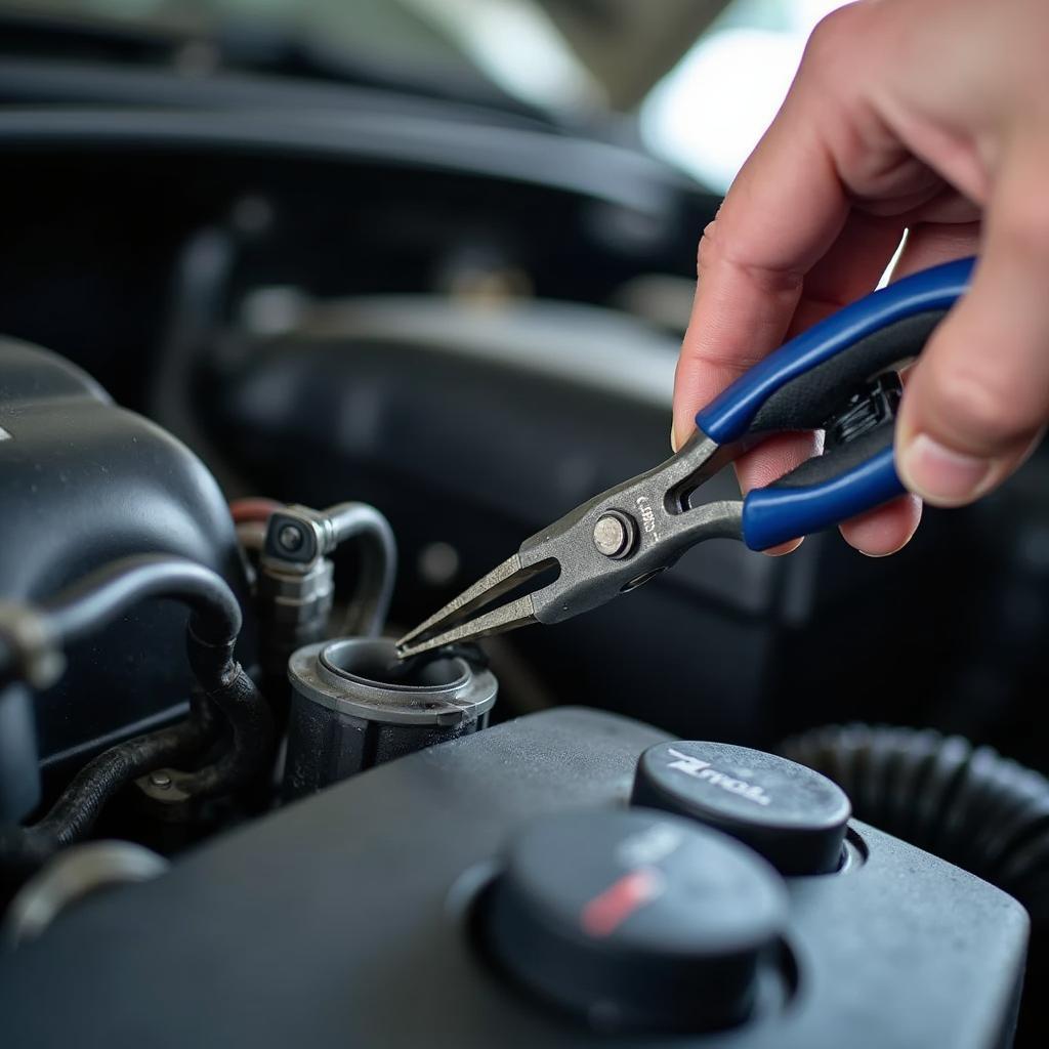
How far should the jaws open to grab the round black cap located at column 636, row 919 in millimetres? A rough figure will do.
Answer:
41 millimeters.
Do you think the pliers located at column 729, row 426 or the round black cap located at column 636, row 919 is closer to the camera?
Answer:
The round black cap.
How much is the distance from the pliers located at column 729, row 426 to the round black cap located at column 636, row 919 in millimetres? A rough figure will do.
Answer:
111 millimeters.
